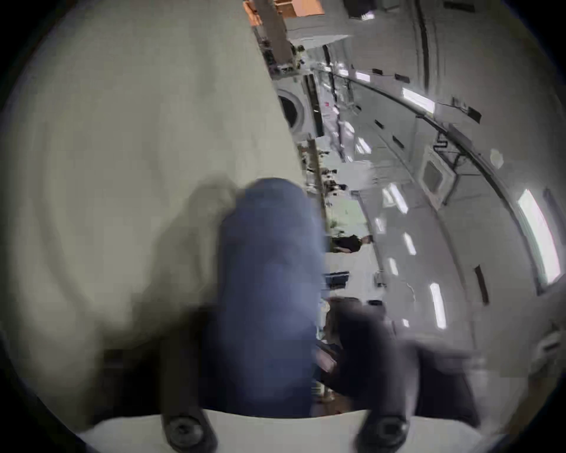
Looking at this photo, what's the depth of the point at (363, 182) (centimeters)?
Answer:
669.1 centimeters.
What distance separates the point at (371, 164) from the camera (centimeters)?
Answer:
626.4 centimeters.
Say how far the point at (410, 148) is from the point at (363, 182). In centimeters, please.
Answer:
268.8 centimeters.
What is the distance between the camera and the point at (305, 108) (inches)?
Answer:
43.7 inches.
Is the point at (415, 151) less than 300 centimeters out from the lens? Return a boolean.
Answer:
False
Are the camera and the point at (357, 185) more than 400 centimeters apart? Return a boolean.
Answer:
True
